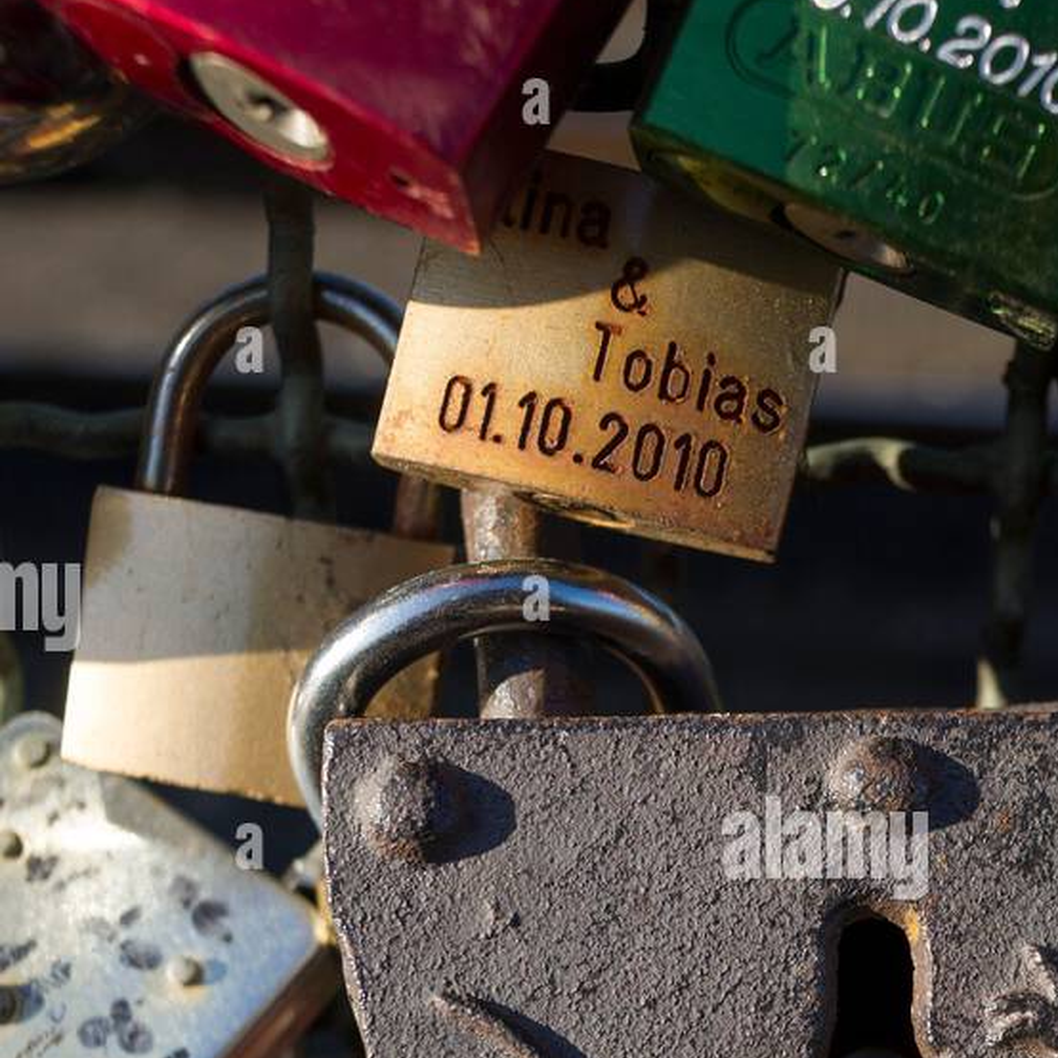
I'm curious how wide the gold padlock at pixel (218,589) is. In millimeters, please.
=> 40 millimeters
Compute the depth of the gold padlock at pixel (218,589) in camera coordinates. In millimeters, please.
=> 385 millimeters
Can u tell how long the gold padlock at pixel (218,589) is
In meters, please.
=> 0.059 meters
